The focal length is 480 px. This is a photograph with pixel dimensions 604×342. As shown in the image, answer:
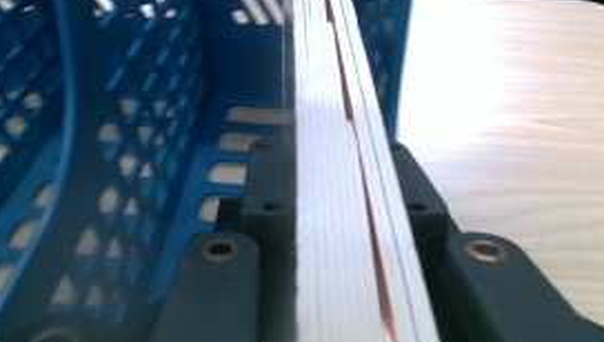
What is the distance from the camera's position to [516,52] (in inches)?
13.42

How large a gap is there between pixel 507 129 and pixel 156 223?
0.202 meters

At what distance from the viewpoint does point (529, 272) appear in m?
0.070

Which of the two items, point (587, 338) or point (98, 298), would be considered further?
point (98, 298)

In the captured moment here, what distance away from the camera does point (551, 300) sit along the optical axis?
6.4cm

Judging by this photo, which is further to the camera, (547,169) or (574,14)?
(574,14)

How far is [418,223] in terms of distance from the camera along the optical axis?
0.082m

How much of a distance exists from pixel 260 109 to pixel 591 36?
25.9 centimetres

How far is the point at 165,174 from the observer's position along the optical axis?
0.206m

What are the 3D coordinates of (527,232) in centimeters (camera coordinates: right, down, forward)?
(10.5, 2.8, 23.2)

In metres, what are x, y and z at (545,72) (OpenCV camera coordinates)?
(0.162, -0.066, 0.324)

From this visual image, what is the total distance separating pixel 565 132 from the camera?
28.2 cm

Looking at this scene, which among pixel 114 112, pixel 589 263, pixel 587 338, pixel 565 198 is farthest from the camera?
pixel 565 198

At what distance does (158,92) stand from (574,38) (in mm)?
312

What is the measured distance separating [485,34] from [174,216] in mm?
265

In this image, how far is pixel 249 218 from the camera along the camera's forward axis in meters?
0.081

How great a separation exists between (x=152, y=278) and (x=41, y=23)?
5.66 inches

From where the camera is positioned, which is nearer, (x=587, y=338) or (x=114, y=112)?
(x=587, y=338)

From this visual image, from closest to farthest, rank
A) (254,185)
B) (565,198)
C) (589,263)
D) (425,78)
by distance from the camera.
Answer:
1. (254,185)
2. (589,263)
3. (565,198)
4. (425,78)

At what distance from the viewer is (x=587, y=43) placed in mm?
351

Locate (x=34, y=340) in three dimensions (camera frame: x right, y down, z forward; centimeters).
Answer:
(-3.4, 2.1, 6.0)

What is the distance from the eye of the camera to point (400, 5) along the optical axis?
103mm
